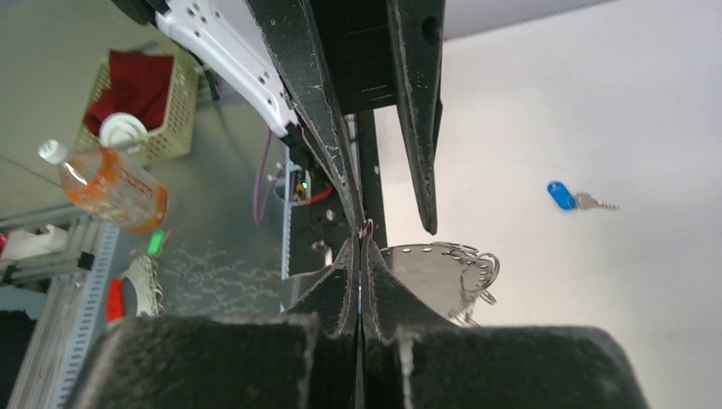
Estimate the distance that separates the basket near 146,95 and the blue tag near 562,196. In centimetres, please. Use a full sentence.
The direct distance between the basket near 146,95 and the blue tag near 562,196 works out to 80.7 centimetres.
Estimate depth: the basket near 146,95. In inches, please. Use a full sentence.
Seen from the camera, the basket near 146,95 lies at a depth of 30.1 inches.
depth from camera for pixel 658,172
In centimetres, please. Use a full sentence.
Along the camera's viewing axis, pixel 658,172 is 49.3 centimetres out.
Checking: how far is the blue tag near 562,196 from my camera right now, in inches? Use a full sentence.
Measured from the camera, the blue tag near 562,196 is 19.8 inches away.
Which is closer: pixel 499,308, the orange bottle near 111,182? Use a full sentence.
The nearer to the camera, of pixel 499,308 and the orange bottle near 111,182, is pixel 499,308.
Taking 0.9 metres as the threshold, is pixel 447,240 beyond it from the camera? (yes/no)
no
